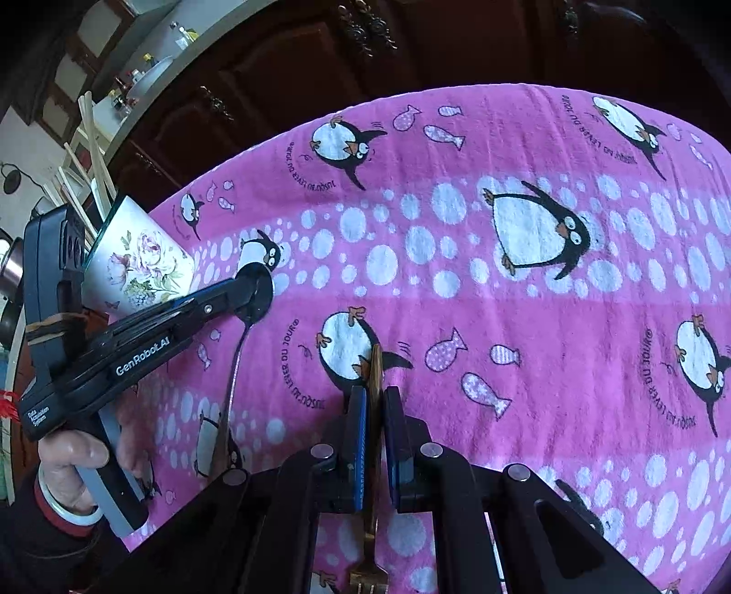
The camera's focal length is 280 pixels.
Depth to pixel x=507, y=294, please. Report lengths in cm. 11.8 centimeters
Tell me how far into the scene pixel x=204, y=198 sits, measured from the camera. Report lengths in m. 0.223 meters
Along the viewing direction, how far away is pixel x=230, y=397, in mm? 160 millimeters
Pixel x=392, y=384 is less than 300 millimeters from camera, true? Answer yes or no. yes
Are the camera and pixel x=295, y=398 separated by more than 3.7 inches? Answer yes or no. yes
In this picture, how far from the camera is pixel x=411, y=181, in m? 0.145 meters
